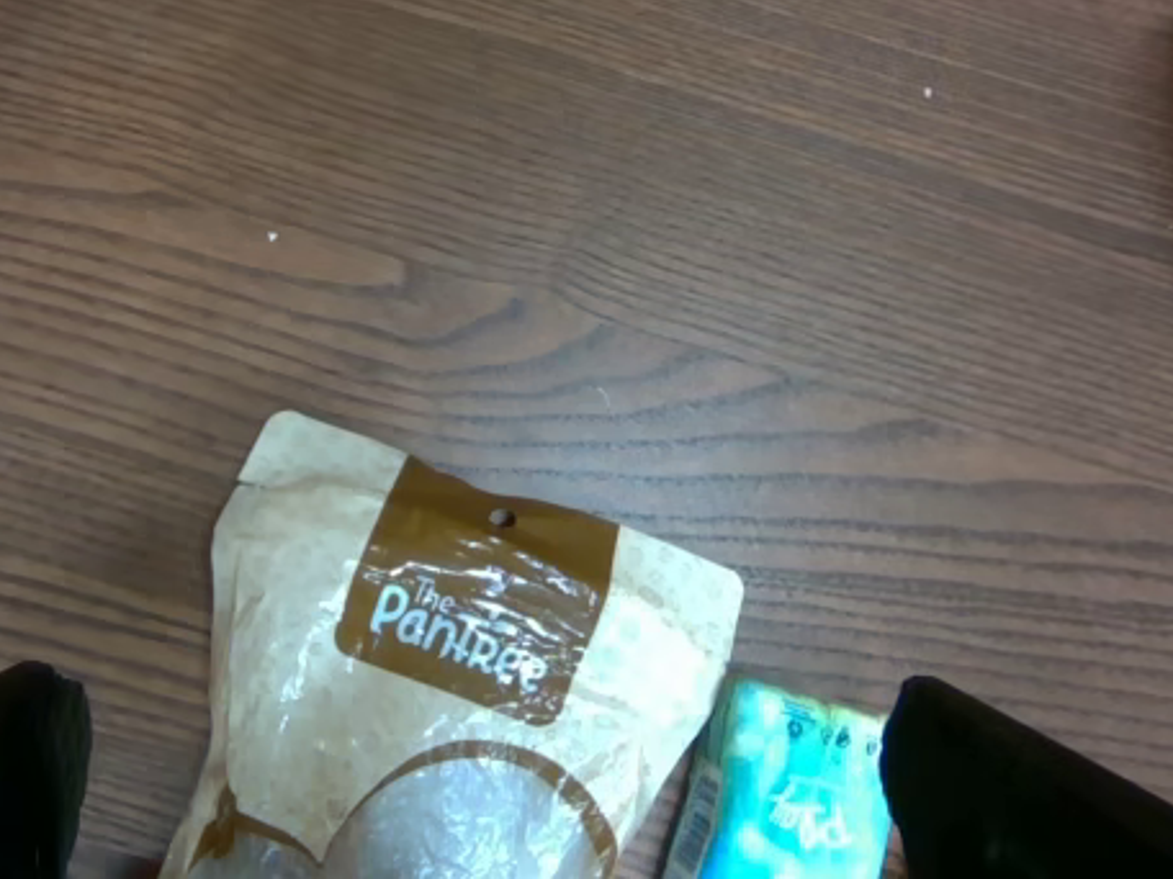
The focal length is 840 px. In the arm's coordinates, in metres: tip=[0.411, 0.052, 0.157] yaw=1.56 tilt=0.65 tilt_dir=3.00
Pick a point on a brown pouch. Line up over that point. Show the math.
Brown pouch: pixel (454, 674)
Where the gripper would land: (423, 632)
Error right in the picture ≈ 0.008 m
Error up in the picture ≈ -0.011 m
Picture right, in the arm's axes = (cos(yaw), sin(yaw)) = (cos(1.56), sin(1.56)) = (0.011, 1.000)
Picture up, in the arm's axes = (-sin(yaw), cos(yaw)) = (-1.000, 0.011)
Move = error right × picture right + error up × picture up = 0.008 × (0.011, 1.000) + (-0.011) × (-1.000, 0.011) = (0.011, 0.008) m
New position = tip + move = (0.411, 0.052) + (0.011, 0.008) = (0.422, 0.060) m
Distance to move = √(0.011² + 0.008²) = 0.014 m
Already lined up (within 0.02 m)? 0.014 < 0.02, so yes
